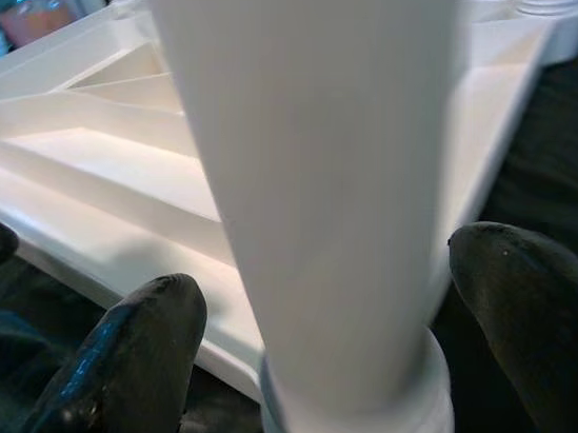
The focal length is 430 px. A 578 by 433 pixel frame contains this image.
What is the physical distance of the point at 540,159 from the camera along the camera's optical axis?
0.251 metres

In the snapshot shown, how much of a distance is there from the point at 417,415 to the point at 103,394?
0.232 ft

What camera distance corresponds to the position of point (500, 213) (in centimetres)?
21.0

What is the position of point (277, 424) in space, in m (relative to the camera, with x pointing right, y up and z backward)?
(-0.003, -0.049, -0.101)

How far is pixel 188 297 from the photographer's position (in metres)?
0.091

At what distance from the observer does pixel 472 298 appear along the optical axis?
0.305ft

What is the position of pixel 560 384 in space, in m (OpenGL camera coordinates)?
(0.042, -0.026, -0.066)

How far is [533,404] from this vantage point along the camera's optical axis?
2.88 inches

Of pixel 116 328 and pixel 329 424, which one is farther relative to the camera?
pixel 329 424

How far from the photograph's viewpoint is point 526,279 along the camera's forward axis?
7.5cm

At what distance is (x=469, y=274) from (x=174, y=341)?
0.064 meters

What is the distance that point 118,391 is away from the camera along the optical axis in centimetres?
6.2

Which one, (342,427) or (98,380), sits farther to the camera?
(342,427)

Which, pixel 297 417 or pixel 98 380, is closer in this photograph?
pixel 98 380

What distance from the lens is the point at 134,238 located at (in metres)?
0.220

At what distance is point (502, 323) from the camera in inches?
3.21

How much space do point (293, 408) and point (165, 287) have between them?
42 mm

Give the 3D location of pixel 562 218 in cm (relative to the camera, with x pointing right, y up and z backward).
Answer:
(13.5, -0.1, -20.9)

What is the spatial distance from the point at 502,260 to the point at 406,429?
0.045m

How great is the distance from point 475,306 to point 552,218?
0.147 metres
